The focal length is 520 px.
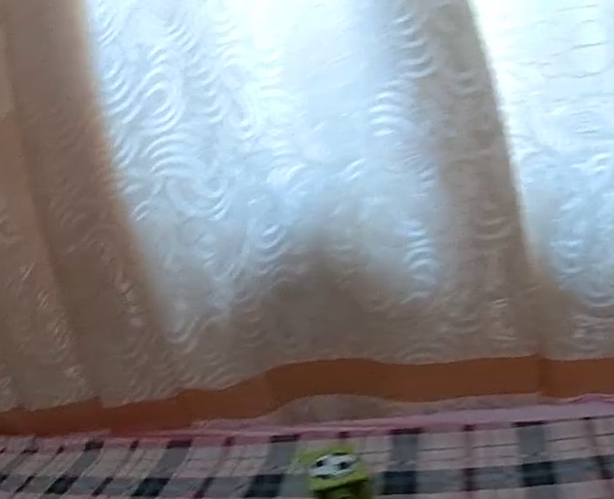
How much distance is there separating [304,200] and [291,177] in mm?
20

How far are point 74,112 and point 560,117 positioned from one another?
32.3 cm

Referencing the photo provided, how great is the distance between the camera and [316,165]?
0.36 meters

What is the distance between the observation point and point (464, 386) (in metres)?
0.35

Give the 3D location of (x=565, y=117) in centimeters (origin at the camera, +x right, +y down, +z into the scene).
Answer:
(16.1, -9.5, 29.5)

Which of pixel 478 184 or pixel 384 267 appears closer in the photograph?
pixel 478 184

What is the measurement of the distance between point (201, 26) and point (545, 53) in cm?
22.7

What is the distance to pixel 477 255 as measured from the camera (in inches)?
12.64

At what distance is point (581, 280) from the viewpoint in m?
0.32

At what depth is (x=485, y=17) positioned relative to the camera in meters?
0.30

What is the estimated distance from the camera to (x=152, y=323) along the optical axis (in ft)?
1.22

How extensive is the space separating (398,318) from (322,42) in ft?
0.66

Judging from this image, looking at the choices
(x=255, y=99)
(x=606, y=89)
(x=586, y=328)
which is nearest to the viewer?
(x=606, y=89)

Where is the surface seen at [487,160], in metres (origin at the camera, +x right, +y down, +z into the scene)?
(0.109, -0.059, 0.303)

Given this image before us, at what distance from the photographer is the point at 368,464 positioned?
0.971ft

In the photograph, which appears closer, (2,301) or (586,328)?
(586,328)

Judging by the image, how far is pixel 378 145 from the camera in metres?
0.33

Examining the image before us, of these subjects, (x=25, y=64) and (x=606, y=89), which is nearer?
(x=606, y=89)

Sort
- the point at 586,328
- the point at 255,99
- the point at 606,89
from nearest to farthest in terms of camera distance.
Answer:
1. the point at 606,89
2. the point at 586,328
3. the point at 255,99

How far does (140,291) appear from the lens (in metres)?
0.37

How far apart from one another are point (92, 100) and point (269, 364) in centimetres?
24.0

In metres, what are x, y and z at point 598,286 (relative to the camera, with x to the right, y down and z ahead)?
(0.198, 0.014, 0.311)

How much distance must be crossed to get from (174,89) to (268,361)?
0.21 m
